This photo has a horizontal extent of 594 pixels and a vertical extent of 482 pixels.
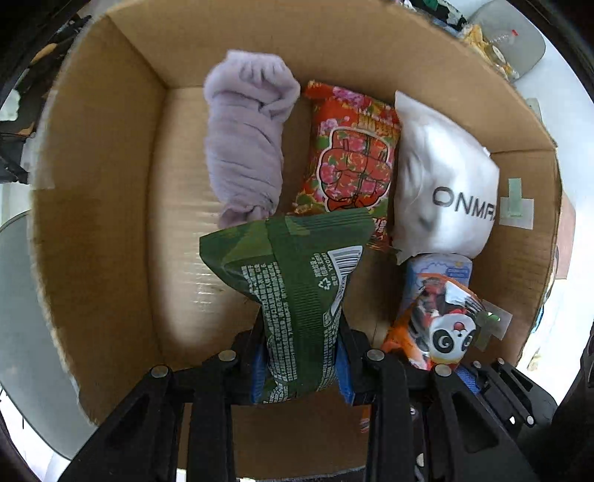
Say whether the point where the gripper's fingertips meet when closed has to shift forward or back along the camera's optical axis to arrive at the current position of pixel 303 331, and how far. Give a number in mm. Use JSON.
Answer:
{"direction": "back", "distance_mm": 42}

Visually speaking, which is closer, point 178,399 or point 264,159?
point 178,399

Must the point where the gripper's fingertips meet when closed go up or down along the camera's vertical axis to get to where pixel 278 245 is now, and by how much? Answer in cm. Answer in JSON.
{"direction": "up", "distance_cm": 3.8}

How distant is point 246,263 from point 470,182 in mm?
150

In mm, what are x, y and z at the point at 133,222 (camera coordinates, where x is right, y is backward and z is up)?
(-117, -129, 21)

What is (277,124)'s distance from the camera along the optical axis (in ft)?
0.398

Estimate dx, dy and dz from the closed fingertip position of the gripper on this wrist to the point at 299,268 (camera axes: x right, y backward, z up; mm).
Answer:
(0, 41, 28)

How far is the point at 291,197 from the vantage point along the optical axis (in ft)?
0.542

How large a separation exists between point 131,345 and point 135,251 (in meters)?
0.070

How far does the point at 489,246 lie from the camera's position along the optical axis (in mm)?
185

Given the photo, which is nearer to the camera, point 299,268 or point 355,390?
point 355,390

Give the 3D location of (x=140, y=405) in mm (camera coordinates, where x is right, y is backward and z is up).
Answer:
(-51, -48, -50)

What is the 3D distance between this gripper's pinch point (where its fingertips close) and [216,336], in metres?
0.094

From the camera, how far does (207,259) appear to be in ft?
0.311

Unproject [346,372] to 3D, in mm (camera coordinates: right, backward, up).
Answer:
(18, -75, -45)

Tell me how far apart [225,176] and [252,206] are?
23mm

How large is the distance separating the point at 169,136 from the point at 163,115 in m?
0.021

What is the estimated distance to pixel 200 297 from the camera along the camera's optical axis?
0.559ft

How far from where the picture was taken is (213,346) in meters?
0.181

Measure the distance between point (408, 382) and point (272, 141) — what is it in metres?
0.137

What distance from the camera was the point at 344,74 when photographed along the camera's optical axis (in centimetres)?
11.6

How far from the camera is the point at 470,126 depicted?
0.135 metres

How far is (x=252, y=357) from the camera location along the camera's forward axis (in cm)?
7.9

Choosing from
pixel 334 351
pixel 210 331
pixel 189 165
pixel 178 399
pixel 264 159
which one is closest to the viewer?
pixel 178 399

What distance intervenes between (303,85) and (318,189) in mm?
85

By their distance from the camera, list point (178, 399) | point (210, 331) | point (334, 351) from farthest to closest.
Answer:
point (210, 331)
point (334, 351)
point (178, 399)

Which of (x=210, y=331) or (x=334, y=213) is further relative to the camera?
(x=210, y=331)
